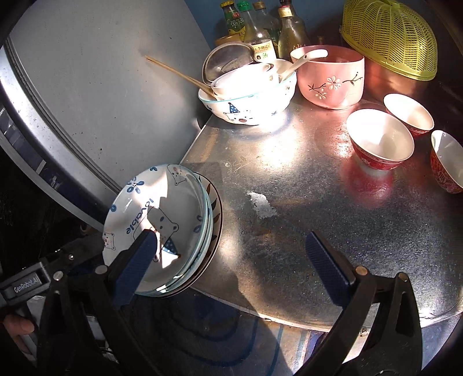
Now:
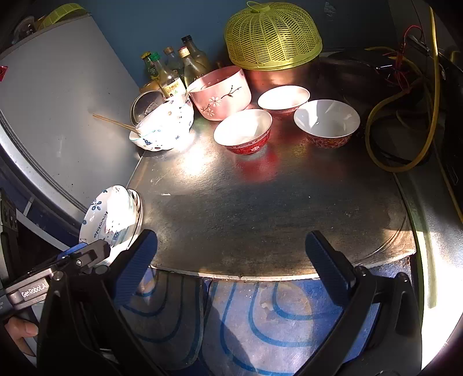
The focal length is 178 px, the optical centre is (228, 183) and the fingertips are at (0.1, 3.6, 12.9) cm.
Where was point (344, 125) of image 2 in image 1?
[459, 173]
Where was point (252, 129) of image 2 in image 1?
[377, 136]
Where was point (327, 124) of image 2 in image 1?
[446, 162]
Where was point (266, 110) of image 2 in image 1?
[399, 120]
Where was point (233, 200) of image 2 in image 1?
[365, 231]
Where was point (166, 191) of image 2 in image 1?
[257, 188]
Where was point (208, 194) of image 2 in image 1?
[330, 212]
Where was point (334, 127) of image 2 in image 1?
[451, 170]
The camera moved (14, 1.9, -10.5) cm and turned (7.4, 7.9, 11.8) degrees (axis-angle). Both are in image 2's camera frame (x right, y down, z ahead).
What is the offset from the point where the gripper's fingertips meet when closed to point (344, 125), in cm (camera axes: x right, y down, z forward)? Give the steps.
Match in image 1: (459, 173)
Lens distortion: too large to triangulate
Depth ≈ 24.0 cm
Right of the camera ≈ 19.3 cm
Down from the camera ≈ -9.6 cm
Offset = (right, down, depth) - fingertips = (19.3, -9.6, 24.0) - (0.1, 3.6, 12.9) = (19.2, -13.2, 11.1) cm
Between the fingers? no
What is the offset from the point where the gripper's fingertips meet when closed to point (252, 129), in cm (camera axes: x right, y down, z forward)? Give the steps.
Match in image 1: (377, 136)
Lens distortion: too large to triangulate
Depth ≈ 34.3 cm
Right of the camera ≈ 4.8 cm
Down from the camera ≈ -10.9 cm
Offset = (right, down, depth) - fingertips = (4.8, -10.9, 34.3) - (0.1, 3.6, 12.9) = (4.7, -14.5, 21.4) cm
Between the fingers? no
